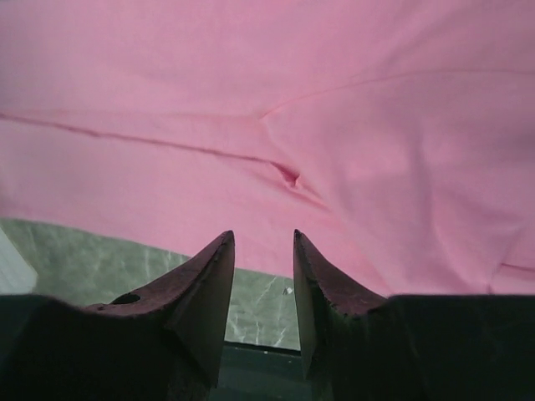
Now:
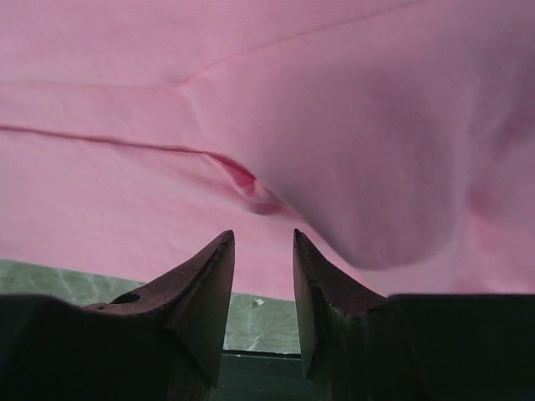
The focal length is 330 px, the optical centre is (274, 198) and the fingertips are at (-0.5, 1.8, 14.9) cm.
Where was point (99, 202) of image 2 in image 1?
[195, 194]
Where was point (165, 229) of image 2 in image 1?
[232, 216]
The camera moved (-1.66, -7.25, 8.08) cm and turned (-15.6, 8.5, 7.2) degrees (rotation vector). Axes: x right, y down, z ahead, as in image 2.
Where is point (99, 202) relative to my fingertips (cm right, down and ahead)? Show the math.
In image 1: (195, 194)
Lens distortion: small
Without the rotation = (195, 194) rotated by (15.6, -8.5, -7.2) degrees = (131, 113)
Parallax in y = 113 - 202 = -89 px
Pixels from centre = 113 - 198 = -85 px
Depth = (focal length × move down - pixels from centre × move ahead) / parallax = (330 × (-7.25) - (-85) × 8.08) / (-89) = (-2392.5 - (-686.8)) / (-89) = -1705.7 / (-89) = 19.2 cm
Right of the camera = (x - centre x) × depth / focal length = (99 - 274) × 19.2 / 330 = -10.2 cm
Down from the camera = (y - centre y) × depth / focal length = (202 - 198) × 19.2 / 330 = 0.2 cm
From the fingertips = (right, down, depth) - fingertips = (-10.2, 0.2, 19.2) - (-0.5, 1.8, 14.9) = (-9.7, -1.6, 4.3) cm
Between the fingers? no
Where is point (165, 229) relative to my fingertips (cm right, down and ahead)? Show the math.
In image 1: (232, 216)
Lens distortion: small
Without the rotation = (232, 216) rotated by (15.6, -8.5, -7.2) degrees = (176, 133)
Parallax in y = 133 - 229 = -96 px
Pixels from centre = 133 - 198 = -65 px
Depth = (focal length × move down - pixels from centre × move ahead) / parallax = (330 × (-7.25) - (-65) × 8.08) / (-96) = (-2392.5 - (-525.2)) / (-96) = -1867.3 / (-96) = 19.5 cm
Right of the camera = (x - centre x) × depth / focal length = (165 - 274) × 19.5 / 330 = -6.4 cm
Down from the camera = (y - centre y) × depth / focal length = (229 - 198) × 19.5 / 330 = 1.8 cm
From the fingertips = (right, down, depth) - fingertips = (-6.4, 1.8, 19.5) - (-0.5, 1.8, 14.9) = (-5.9, 0.0, 4.6) cm
Between the fingers? no
